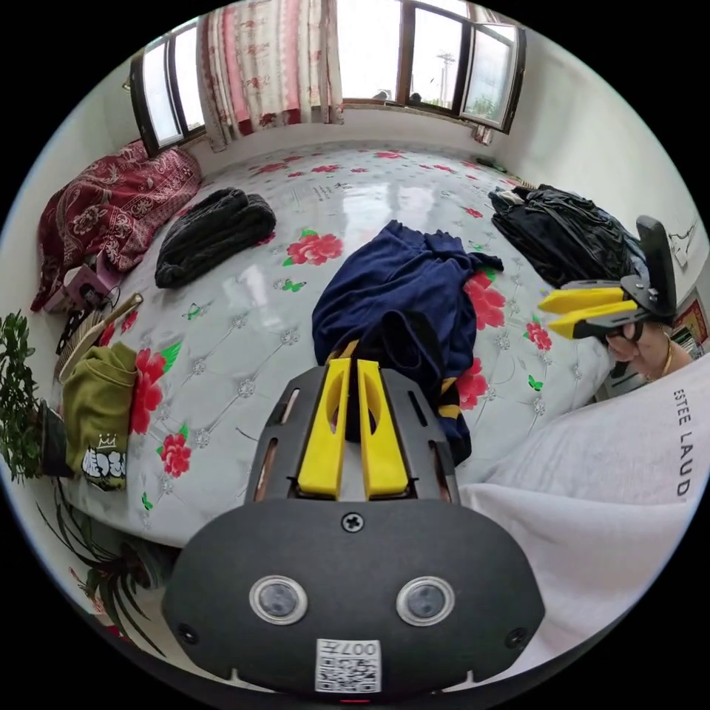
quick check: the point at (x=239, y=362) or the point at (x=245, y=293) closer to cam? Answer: The point at (x=239, y=362)
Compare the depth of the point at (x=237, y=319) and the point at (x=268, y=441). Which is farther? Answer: The point at (x=237, y=319)
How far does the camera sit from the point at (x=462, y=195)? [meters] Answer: 0.72 meters
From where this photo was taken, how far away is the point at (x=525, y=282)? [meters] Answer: 0.45 meters
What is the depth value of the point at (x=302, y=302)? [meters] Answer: 0.40 meters
